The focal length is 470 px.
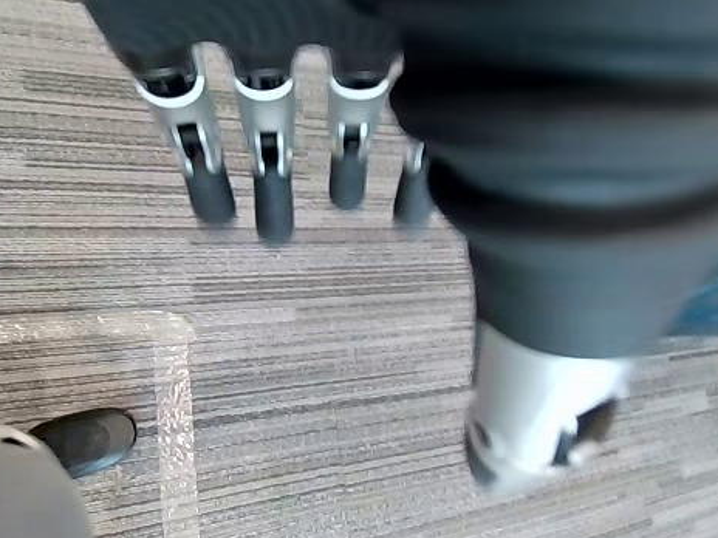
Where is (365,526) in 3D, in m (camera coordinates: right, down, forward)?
(0.009, 0.337, 0.593)

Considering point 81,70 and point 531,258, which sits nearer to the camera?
point 531,258

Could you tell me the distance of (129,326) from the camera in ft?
1.726

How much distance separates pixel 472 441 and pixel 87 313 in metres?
0.515

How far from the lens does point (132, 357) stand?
0.521 metres

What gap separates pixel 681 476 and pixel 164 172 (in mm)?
987

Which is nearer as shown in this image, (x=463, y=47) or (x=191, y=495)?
(x=463, y=47)

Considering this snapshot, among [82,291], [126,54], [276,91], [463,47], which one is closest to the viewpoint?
[463,47]

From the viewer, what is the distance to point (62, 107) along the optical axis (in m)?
0.545

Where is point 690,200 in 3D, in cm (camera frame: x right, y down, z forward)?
(4.4, -0.9, 6.7)

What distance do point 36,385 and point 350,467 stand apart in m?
0.386

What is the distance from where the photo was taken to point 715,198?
0.067 meters

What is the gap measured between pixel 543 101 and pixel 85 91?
25.52 inches

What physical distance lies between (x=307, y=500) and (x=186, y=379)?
0.215m

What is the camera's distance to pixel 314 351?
2.017 feet

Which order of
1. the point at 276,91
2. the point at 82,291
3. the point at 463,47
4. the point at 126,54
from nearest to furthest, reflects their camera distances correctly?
the point at 463,47, the point at 126,54, the point at 276,91, the point at 82,291

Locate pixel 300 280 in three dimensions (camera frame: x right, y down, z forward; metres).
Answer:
(-0.078, 0.016, 0.627)

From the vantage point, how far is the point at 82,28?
1.882 ft

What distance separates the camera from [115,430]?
1.578 feet

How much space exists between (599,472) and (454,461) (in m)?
0.282

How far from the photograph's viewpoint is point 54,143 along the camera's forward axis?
0.533 m

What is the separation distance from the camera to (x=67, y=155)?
536 millimetres
